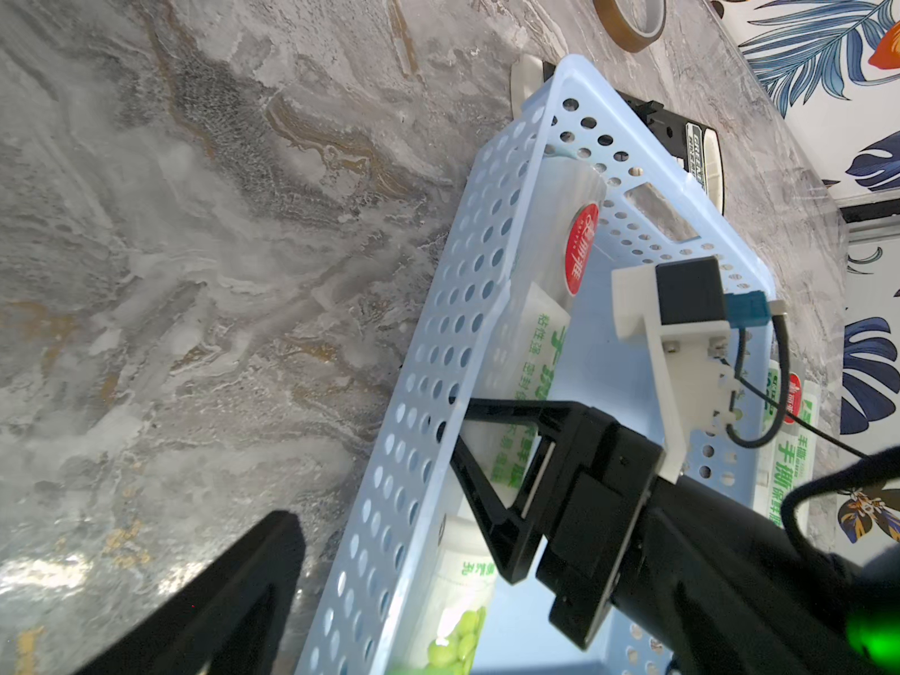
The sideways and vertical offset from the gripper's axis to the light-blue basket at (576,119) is 53mm right and 88mm up.
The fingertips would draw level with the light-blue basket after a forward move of 166mm.
